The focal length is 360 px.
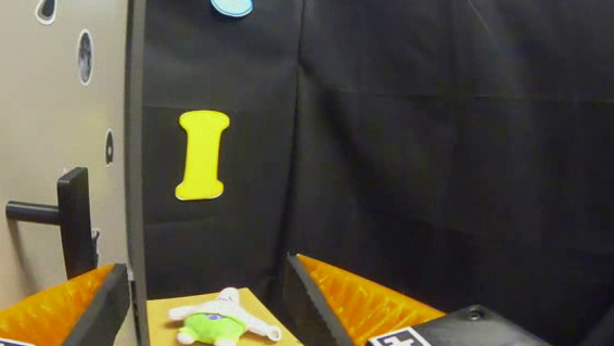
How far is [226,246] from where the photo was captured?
121.4 cm

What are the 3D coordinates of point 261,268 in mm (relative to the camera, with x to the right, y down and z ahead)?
(-152, 425, 1331)

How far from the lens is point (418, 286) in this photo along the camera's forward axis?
92.9 centimetres

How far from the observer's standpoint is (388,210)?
998 millimetres

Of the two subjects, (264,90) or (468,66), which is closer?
(468,66)

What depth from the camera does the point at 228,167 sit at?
1.138 m

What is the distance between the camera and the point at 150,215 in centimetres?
103.9

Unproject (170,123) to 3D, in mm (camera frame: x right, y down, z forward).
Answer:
(-405, -168, 998)

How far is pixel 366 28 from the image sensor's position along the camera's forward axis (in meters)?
0.937

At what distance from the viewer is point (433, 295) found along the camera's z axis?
0.885 meters

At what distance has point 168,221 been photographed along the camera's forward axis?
1.077 metres

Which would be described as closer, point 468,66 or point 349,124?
point 468,66

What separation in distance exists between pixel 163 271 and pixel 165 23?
36.98 inches

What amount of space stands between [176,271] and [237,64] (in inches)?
32.78

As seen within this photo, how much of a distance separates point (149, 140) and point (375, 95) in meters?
0.677

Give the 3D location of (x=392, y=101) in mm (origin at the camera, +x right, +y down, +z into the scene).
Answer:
(235, -206, 921)

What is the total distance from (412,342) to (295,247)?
1.231 metres

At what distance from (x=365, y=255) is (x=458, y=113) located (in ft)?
1.859

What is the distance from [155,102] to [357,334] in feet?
3.318

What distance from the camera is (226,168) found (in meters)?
1.134

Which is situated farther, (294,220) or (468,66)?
(294,220)
